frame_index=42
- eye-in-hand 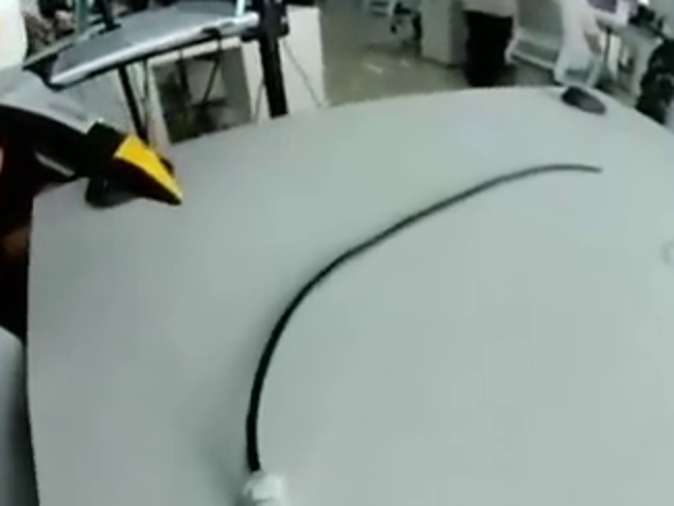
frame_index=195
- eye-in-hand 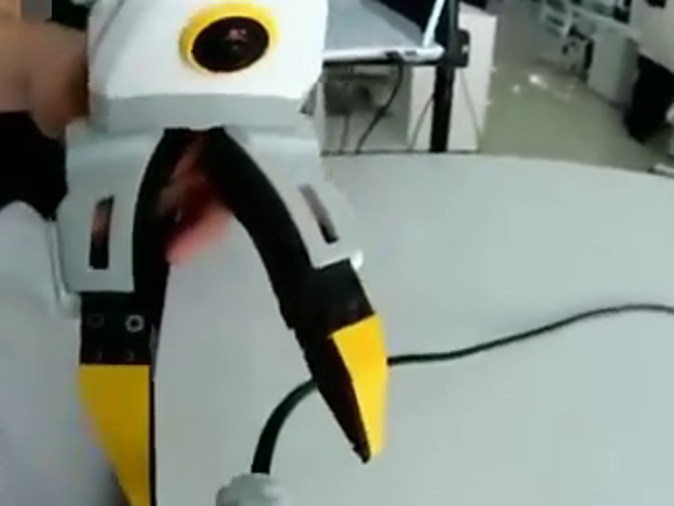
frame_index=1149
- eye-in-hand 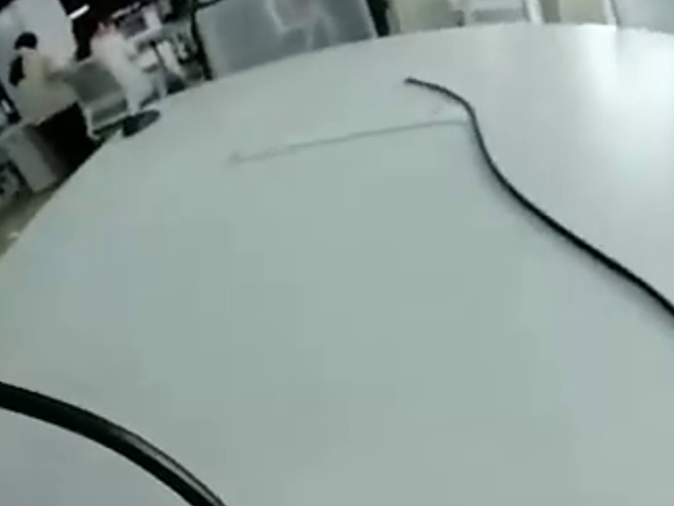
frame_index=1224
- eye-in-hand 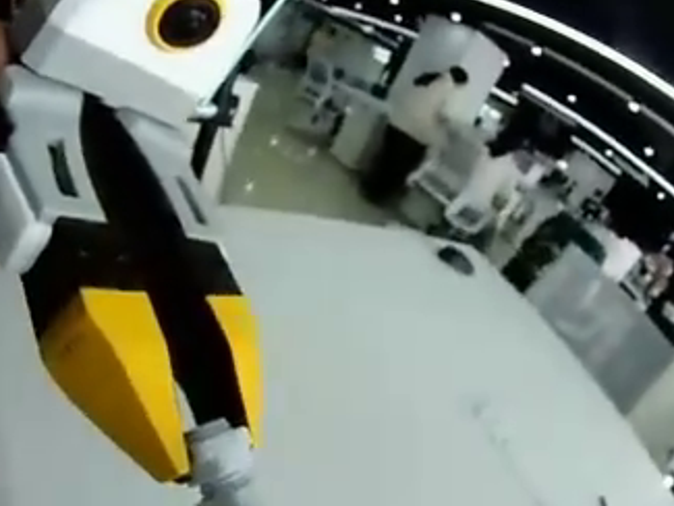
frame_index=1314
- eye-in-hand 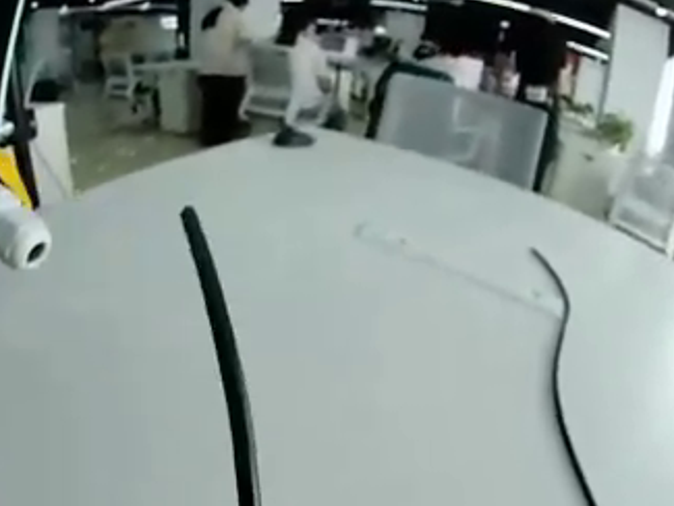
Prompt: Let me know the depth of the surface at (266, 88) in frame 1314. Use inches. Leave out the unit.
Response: 111.7

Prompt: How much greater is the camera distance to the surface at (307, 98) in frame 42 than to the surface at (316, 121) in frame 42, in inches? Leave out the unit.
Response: 53.6

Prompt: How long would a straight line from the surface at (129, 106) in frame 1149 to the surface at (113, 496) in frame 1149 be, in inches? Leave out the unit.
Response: 110.0

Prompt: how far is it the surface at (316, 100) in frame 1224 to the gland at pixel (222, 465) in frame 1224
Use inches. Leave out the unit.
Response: 188.8

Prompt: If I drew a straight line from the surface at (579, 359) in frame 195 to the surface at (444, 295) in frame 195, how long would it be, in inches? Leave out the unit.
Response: 5.6

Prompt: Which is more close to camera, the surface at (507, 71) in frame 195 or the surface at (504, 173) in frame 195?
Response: surface at (504, 173) in frame 195

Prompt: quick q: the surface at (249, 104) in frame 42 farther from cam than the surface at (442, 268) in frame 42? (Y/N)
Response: Y

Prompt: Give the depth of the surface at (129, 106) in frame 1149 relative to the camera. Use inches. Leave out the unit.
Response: 98.2

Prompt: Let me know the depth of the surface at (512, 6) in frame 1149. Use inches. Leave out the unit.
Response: 98.5

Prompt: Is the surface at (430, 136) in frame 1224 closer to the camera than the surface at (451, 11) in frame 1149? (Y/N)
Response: N

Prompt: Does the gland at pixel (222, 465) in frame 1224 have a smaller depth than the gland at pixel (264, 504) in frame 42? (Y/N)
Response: Y

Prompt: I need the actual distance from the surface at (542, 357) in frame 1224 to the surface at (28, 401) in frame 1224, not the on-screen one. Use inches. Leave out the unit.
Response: 34.9

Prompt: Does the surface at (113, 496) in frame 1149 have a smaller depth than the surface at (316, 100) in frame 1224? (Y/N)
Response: Y

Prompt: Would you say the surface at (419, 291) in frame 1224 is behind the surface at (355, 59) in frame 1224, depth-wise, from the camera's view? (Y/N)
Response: N

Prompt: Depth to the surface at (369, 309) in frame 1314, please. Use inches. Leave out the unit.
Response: 17.5

